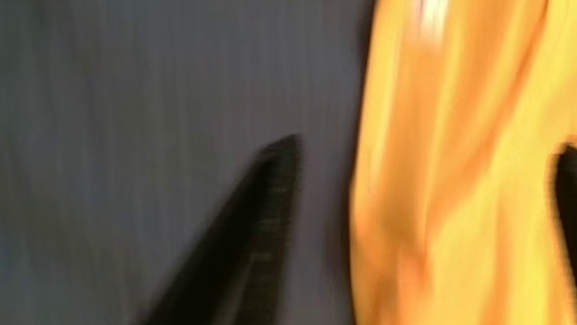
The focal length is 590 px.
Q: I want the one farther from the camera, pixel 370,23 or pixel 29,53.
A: pixel 370,23
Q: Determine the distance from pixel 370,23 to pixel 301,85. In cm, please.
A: 3.2 centimeters
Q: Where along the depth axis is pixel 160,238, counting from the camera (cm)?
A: 18.4 centimeters
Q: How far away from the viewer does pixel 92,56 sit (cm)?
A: 17.3 centimeters
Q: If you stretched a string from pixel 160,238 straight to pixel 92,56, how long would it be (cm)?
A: 5.6 centimeters
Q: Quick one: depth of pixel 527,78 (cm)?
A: 19.9 centimeters
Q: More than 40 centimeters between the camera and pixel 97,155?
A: no
